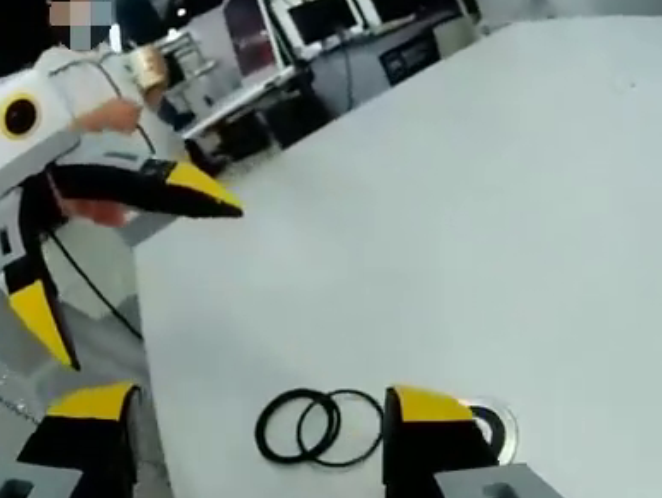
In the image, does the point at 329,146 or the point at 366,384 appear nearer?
the point at 366,384

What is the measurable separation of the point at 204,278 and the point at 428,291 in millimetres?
223

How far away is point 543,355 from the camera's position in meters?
0.157

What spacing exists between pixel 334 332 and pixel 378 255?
75 millimetres

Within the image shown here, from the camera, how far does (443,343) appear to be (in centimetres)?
19.1

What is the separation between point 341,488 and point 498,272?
0.499 feet

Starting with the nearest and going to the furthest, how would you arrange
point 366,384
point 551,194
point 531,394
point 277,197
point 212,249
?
1. point 531,394
2. point 366,384
3. point 551,194
4. point 212,249
5. point 277,197

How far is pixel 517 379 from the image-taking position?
6.05 inches

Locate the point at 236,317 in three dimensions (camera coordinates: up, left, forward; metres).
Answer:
(-0.055, 0.073, 0.276)

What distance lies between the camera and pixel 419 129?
0.450m

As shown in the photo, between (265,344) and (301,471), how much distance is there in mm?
102

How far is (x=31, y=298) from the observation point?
5.03 inches

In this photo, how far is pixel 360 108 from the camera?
646 mm

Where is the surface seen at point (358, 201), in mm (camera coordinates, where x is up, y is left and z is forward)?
(47, -28, 357)

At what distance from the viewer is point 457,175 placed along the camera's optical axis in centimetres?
32.5

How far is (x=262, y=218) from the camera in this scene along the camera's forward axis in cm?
41.1

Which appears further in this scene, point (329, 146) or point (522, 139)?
point (329, 146)

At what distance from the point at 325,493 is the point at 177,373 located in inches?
6.02

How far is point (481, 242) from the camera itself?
9.50 inches

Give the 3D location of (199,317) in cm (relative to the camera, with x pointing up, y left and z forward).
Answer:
(-6.1, 11.1, 29.3)

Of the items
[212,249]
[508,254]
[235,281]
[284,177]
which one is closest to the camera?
[508,254]

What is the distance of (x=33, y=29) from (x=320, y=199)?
379.6 cm

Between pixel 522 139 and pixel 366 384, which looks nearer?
pixel 366 384
